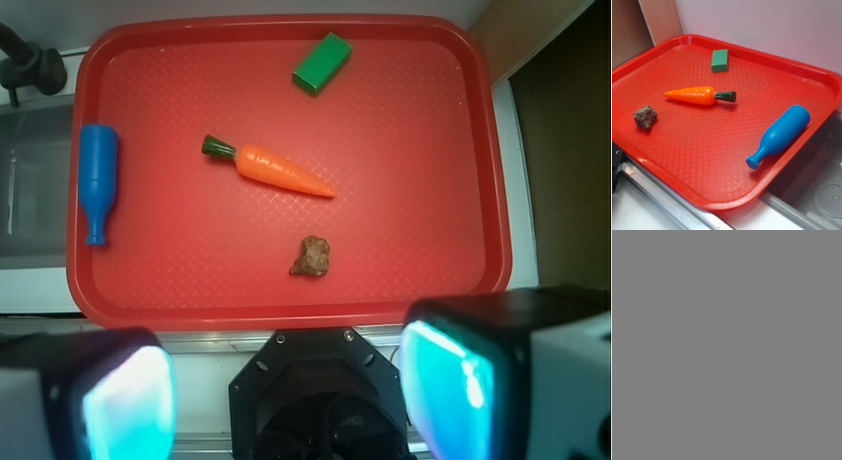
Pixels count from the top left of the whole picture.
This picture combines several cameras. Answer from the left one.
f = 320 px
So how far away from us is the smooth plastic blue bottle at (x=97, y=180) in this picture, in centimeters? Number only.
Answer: 28.0
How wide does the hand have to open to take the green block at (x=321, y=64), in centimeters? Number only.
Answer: 3.1
